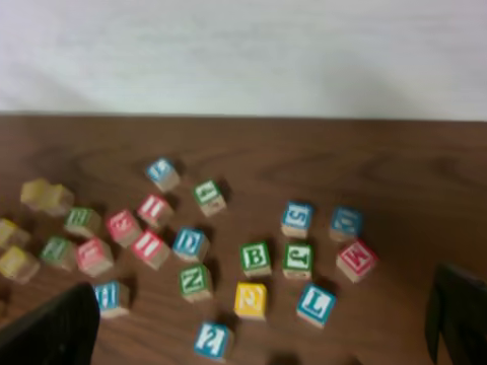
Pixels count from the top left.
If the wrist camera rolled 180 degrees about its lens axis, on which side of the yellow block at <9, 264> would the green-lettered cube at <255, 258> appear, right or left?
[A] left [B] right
A
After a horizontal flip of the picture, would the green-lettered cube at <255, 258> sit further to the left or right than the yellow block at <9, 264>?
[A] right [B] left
B
